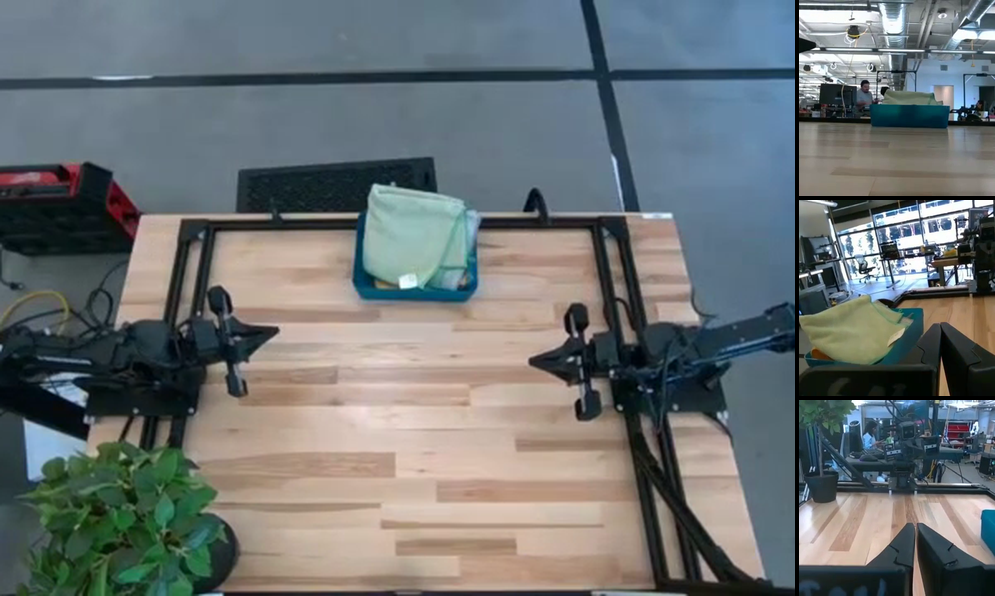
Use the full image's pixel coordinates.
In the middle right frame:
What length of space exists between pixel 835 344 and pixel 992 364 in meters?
0.369

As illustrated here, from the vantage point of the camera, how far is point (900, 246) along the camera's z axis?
14.346 feet

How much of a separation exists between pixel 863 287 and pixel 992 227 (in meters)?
4.291

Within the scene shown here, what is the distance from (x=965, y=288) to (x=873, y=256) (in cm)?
419.1

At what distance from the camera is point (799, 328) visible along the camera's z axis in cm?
323.9

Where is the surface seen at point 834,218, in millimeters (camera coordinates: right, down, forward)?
(-1573, -2034, 4794)

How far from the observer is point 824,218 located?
458.0cm

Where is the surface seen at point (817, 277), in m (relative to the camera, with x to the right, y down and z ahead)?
(-1.588, -0.426, 3.845)

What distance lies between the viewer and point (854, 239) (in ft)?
15.649

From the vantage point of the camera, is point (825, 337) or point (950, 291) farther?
point (950, 291)

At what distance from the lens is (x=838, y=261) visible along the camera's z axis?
470.5 cm

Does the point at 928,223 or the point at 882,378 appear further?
the point at 928,223

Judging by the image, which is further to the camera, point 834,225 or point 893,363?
point 834,225

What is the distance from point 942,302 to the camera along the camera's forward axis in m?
0.709

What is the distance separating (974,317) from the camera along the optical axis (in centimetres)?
52.2

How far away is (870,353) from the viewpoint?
1.259ft

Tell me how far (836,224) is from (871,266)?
4.536 feet
